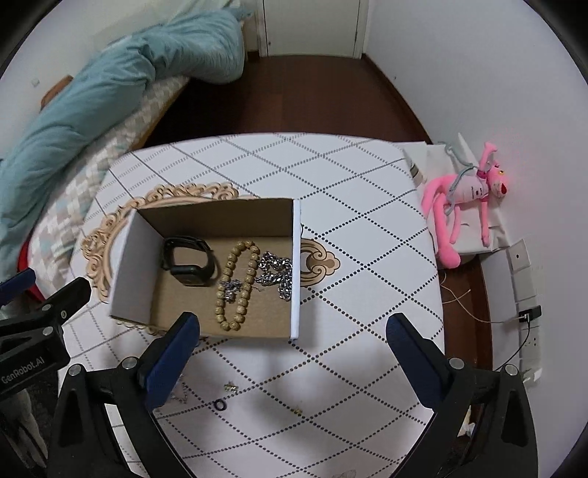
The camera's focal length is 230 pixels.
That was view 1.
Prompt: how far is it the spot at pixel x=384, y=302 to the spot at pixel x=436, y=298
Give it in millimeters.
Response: 70

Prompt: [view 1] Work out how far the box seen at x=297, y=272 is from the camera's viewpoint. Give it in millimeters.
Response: 169

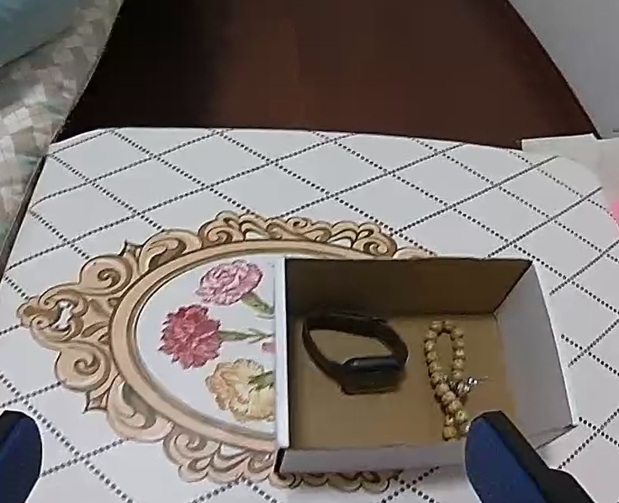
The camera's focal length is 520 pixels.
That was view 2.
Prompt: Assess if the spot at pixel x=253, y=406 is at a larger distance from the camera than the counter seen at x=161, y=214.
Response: No

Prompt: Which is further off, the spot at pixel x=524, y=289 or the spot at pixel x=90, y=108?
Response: spot at pixel x=90, y=108

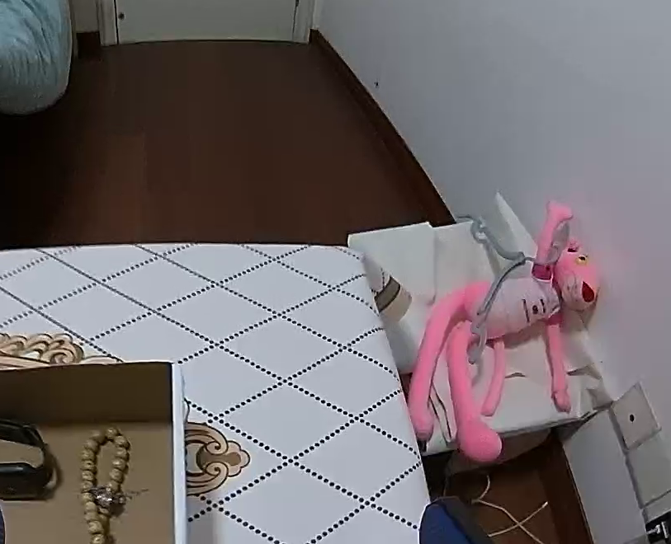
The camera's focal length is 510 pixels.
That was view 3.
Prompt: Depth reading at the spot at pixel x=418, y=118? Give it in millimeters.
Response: 1373

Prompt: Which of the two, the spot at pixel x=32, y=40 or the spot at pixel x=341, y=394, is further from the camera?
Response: spot at pixel x=32, y=40

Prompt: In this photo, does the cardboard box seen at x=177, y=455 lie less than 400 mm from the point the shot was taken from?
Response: Yes

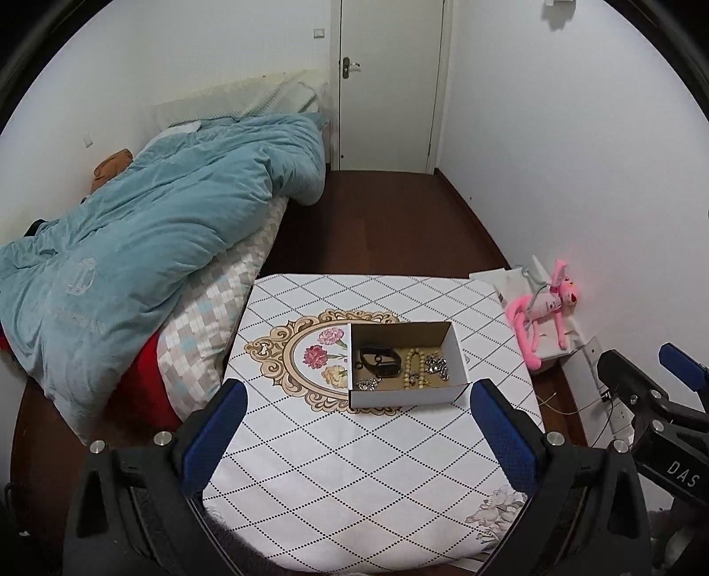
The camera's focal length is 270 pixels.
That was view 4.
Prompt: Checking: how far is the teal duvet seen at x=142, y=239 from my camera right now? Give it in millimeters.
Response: 400

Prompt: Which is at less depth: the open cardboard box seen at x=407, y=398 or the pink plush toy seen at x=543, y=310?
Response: open cardboard box

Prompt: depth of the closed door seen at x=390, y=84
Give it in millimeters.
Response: 1618

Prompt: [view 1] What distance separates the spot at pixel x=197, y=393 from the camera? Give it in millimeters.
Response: 190

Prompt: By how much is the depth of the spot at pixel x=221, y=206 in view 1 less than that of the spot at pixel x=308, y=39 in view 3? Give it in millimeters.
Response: 1980

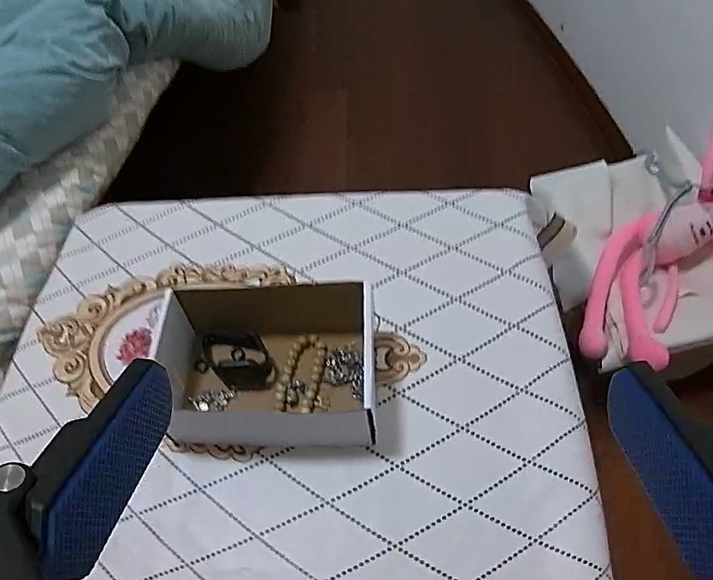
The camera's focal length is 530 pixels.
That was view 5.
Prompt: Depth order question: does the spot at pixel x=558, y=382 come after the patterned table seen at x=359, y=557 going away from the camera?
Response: Yes

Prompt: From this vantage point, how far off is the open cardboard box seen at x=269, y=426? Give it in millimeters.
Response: 389

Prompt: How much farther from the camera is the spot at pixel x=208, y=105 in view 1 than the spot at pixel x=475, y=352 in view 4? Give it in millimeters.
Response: 627

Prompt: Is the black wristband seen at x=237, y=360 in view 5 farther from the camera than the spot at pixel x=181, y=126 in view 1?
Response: No

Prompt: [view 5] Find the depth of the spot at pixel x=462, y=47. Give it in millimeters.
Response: 1705

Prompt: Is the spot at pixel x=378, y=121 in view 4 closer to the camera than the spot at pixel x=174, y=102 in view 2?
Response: No

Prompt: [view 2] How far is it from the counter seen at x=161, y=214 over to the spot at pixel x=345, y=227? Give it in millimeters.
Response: 150

